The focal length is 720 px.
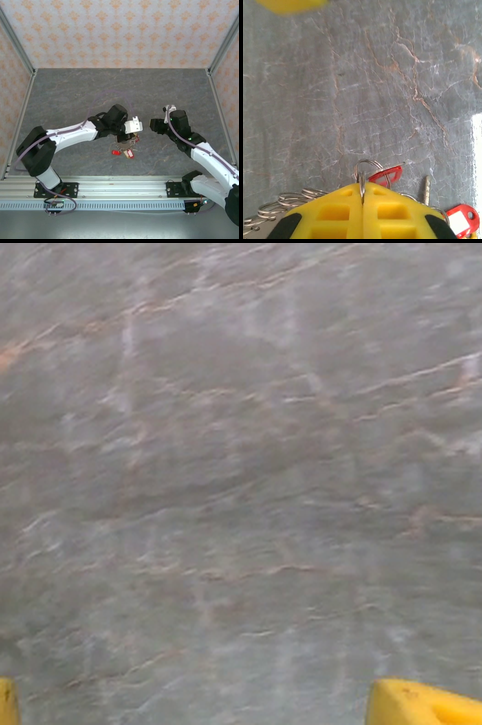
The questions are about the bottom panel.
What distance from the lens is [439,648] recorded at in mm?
220

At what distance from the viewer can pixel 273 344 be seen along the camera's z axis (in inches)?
10.85

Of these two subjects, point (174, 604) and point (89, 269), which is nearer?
point (174, 604)

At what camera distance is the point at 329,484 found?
0.248m

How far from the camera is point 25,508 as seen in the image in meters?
0.280

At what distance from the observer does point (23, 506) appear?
0.281m

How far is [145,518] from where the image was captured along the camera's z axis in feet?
0.864

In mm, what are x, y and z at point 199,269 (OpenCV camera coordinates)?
(-18, -91, 300)

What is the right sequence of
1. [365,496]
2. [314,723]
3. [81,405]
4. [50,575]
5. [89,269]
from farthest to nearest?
[89,269]
[81,405]
[50,575]
[365,496]
[314,723]

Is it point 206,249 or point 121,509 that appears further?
point 206,249

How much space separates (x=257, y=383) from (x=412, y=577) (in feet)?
0.302

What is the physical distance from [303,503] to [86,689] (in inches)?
3.83

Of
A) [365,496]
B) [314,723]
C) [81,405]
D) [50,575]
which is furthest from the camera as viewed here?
[81,405]

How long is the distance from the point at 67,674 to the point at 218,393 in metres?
0.116

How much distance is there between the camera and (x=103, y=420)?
11.23 inches

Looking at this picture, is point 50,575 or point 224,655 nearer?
point 224,655

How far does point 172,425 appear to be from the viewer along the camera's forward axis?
27.5 cm

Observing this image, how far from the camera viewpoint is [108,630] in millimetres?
251

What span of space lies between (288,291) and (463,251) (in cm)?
6.6

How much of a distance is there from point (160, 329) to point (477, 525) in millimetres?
147

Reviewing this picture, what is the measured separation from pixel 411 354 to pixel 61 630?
0.523ft

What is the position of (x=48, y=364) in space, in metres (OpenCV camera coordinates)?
(-0.084, -0.052, 0.305)

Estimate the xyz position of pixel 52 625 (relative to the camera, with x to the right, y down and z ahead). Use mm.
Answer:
(-68, 51, 258)
